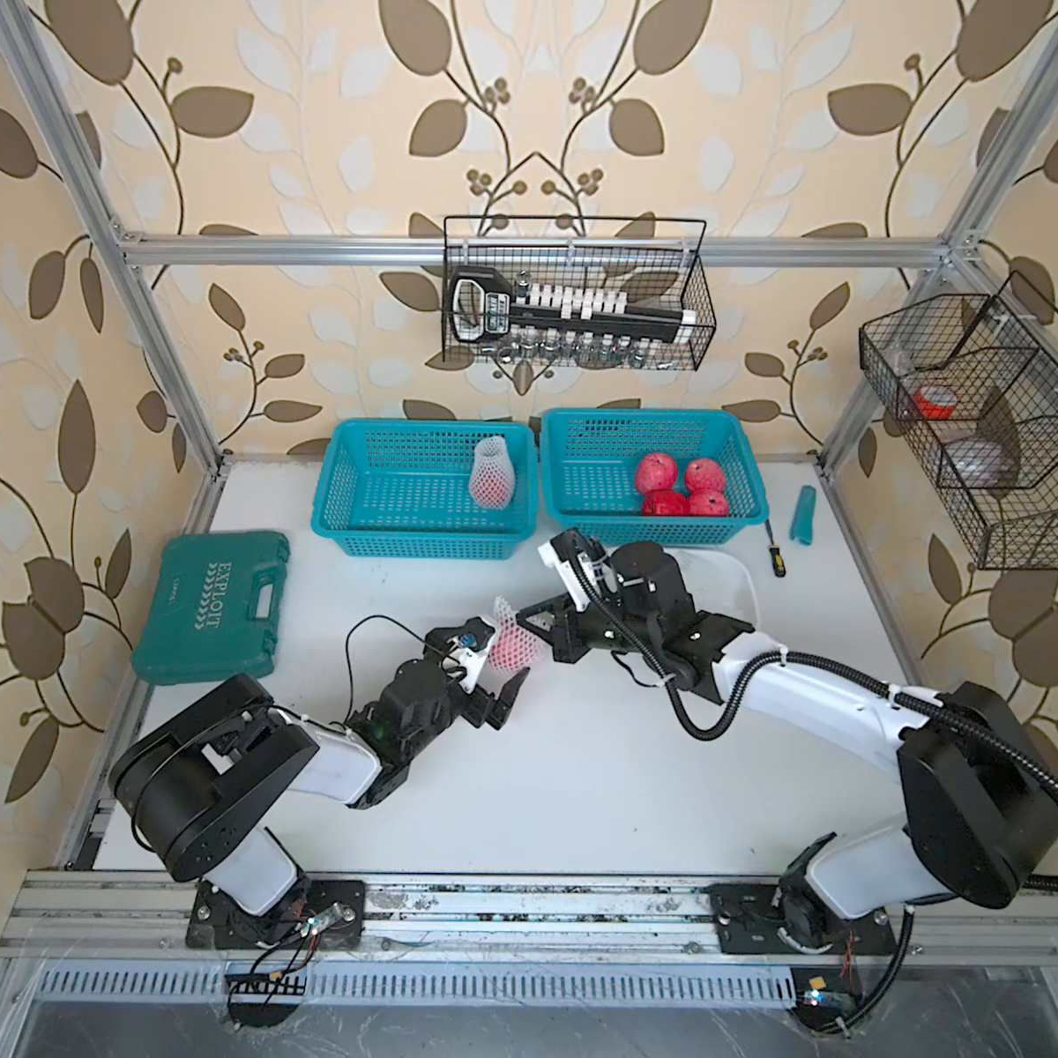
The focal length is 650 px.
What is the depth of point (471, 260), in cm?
92.7
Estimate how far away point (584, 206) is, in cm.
90.1
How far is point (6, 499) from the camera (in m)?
0.76
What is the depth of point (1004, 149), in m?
0.82
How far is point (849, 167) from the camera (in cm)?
85.8
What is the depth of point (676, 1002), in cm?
70.5
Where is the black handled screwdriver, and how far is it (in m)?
(779, 568), 1.059 m
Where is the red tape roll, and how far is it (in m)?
(936, 402), 0.824 m
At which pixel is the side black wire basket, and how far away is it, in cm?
(1042, 459), 74.8 cm
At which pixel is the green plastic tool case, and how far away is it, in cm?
(214, 614), 96.3 cm
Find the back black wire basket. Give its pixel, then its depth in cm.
(544, 293), 82.6 cm
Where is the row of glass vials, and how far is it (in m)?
(526, 346), 0.902 m
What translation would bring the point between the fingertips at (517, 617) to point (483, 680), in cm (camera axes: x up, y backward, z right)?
-6.9, 4.7, -4.3
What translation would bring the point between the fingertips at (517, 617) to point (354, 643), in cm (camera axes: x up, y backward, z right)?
-1.9, 7.2, -19.3
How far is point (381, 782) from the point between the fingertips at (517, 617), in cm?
26.0
